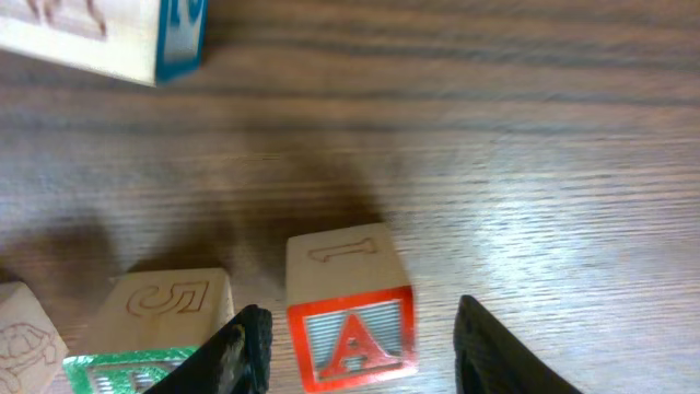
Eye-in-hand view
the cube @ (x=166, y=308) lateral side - left
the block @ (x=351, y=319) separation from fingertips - 1.3 cm
